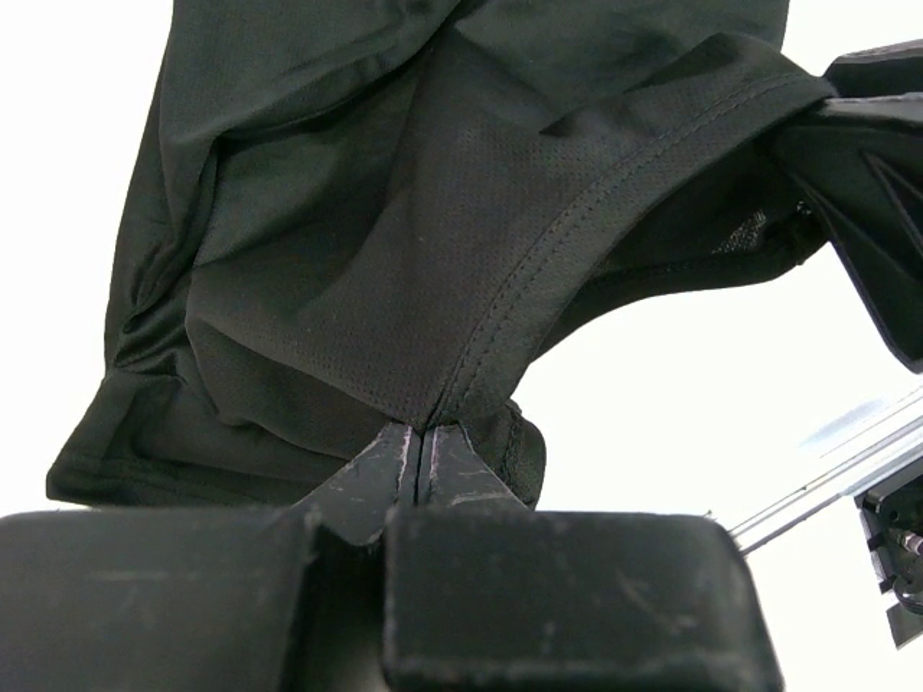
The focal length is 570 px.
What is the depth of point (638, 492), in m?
0.30
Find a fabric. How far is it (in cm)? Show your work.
Pixel: (390, 195)
Edges: (117, 252), (814, 252)
Span in the image = 814 - 117 = 697 px
Actual span ≈ 25.8 cm
Distance from the camera = focal length · actual span / span in the image = 570 · 25.8 / 697 = 21.1 cm
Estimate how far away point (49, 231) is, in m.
0.23
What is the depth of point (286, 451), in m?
0.24
